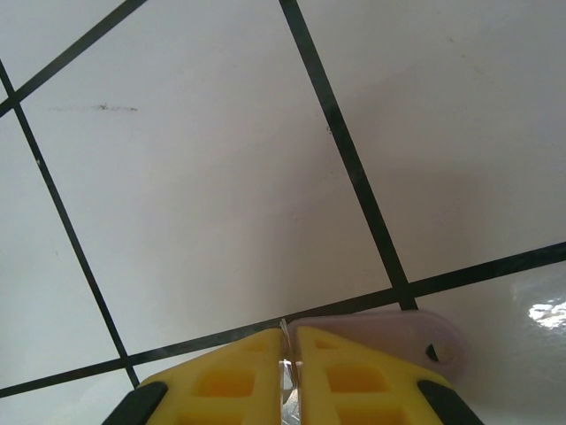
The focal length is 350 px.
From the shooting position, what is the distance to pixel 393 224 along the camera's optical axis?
0.084 m

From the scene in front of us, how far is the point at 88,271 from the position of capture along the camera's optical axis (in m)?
0.123

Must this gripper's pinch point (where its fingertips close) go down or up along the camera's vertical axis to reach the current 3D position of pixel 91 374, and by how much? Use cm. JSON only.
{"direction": "down", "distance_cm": 2.6}

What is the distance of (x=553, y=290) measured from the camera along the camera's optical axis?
7.5 cm

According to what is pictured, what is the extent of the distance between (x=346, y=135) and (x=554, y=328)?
6.3 centimetres

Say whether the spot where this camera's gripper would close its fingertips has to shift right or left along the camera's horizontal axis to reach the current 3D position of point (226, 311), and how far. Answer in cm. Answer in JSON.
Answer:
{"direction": "left", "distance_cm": 1.9}

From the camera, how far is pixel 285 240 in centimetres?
9.5

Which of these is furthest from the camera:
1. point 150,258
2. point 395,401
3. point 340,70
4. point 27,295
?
point 27,295

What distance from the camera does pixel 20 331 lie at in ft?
0.469

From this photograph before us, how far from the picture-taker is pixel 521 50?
7.0 centimetres

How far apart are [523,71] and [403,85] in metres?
0.023

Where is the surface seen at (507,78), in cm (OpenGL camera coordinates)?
(4.6, 2.8, -7.1)

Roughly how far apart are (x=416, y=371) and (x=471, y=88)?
0.194ft

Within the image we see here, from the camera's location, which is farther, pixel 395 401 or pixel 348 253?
pixel 348 253

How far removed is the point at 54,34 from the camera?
109 millimetres

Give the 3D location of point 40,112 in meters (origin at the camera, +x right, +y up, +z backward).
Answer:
(-0.082, 0.035, -0.118)

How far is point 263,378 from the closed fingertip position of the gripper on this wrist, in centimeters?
2.9

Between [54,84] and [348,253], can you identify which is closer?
[348,253]

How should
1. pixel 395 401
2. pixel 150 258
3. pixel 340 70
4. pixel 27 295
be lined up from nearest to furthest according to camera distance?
1. pixel 395 401
2. pixel 340 70
3. pixel 150 258
4. pixel 27 295

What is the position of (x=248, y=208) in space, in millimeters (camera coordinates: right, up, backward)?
(-9, 2, -97)

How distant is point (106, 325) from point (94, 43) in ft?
0.308

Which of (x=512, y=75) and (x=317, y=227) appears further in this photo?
(x=317, y=227)

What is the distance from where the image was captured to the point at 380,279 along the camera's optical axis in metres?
0.088

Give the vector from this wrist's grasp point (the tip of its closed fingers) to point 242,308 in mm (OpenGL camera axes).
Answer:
(-14, 7, -10)

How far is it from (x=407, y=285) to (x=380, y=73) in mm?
51

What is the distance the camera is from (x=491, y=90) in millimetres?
73

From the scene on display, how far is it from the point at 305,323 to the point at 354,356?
0.026 meters
